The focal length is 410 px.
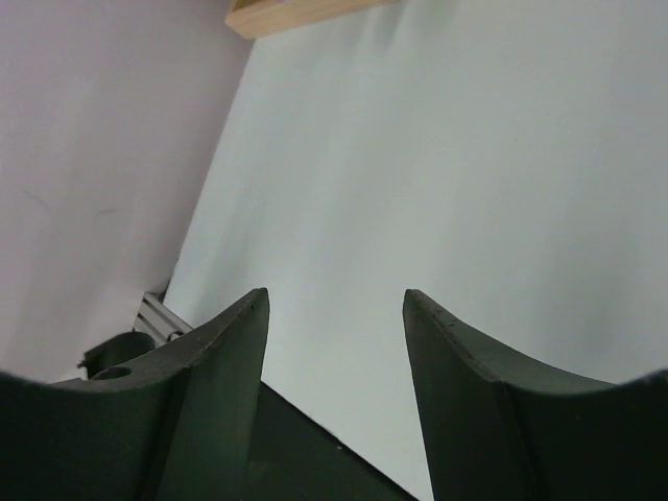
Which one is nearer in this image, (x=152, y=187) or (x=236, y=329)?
(x=236, y=329)

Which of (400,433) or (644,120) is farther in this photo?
(400,433)

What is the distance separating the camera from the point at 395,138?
0.425 metres

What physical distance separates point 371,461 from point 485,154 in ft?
0.917

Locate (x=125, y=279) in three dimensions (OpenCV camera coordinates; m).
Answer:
(-0.382, 0.047, 0.728)

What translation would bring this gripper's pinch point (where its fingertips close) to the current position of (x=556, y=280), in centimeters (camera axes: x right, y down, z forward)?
(15.4, 0.2, 13.4)

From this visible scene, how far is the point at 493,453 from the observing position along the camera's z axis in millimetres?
66

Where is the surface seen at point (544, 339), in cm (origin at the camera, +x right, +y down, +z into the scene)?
(14.2, 6.0, 27.9)

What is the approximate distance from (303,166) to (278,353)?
233 millimetres

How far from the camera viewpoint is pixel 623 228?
265 millimetres

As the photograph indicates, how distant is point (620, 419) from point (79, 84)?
77.9cm

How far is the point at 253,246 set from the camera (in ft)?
1.810

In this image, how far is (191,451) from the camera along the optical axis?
7.5 cm

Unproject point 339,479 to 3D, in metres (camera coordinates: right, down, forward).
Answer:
(0.001, 0.200, 0.358)

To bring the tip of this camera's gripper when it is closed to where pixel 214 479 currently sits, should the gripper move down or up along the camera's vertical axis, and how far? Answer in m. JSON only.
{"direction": "down", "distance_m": 0.033}

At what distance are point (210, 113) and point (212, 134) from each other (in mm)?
38

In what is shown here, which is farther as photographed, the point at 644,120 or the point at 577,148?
the point at 577,148

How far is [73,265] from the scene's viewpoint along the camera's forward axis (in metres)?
0.669

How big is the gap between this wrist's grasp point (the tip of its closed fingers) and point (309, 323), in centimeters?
29.7

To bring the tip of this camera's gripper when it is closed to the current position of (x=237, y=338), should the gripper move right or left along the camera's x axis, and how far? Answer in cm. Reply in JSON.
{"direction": "left", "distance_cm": 2.5}

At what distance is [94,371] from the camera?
43.2cm

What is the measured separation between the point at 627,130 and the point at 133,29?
71.5 centimetres

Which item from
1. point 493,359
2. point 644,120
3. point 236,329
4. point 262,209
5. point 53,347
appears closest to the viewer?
point 493,359

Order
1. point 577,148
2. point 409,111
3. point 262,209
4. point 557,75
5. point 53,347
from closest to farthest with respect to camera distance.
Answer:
1. point 577,148
2. point 557,75
3. point 409,111
4. point 262,209
5. point 53,347

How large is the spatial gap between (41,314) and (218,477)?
725 millimetres

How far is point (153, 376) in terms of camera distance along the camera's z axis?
7.3cm

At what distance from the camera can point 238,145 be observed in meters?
0.657
